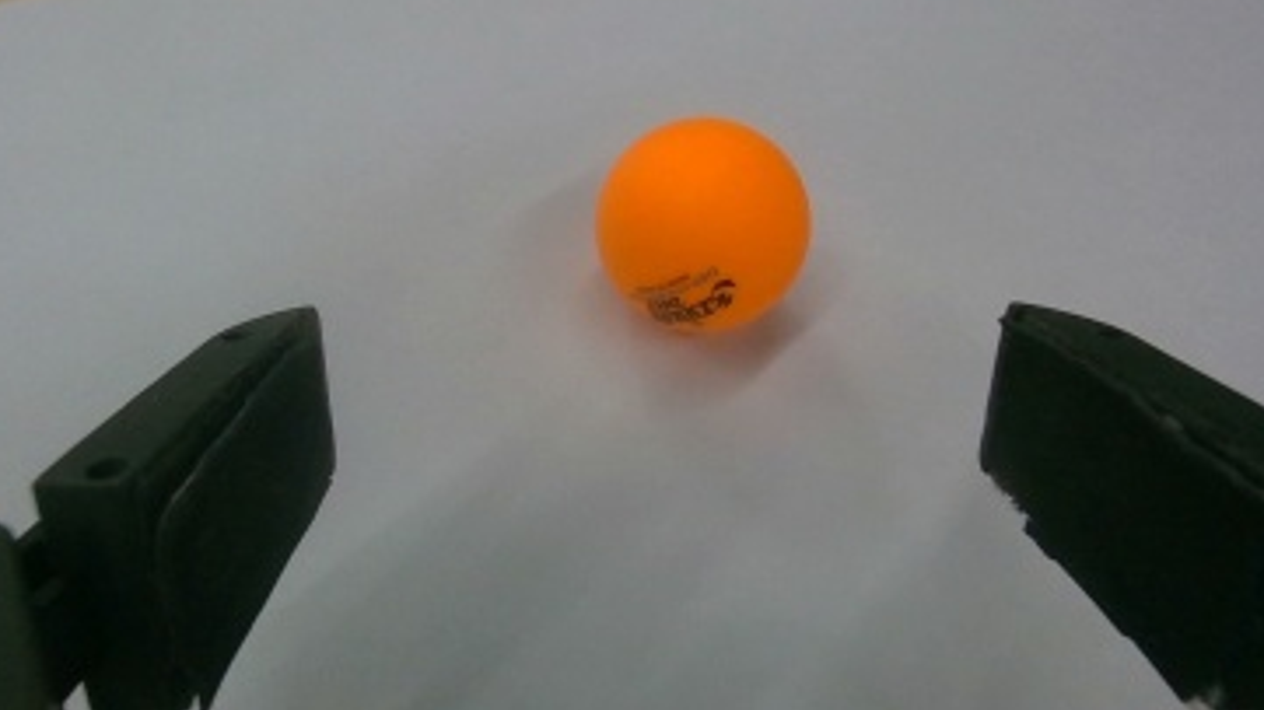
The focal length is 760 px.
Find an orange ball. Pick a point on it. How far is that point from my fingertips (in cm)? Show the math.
Where the fingertips would meet: pixel (646, 344), depth ≈ 11.4 cm
Orange ball: pixel (702, 204), depth ≈ 12.7 cm
Ahead = object depth - fingertip depth = 12.7 - 11.4 = 1.3 cm
Right of the fingertips ≈ 1.0 cm
Down from the fingertips ≈ -2.2 cm
Total distance = √(ahead² + right² + down²) = √(1.3² + 1.0² + (-2.2)²) = 2.7 cm
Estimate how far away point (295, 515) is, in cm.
8.1
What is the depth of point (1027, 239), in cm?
17.6
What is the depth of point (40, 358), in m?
0.140
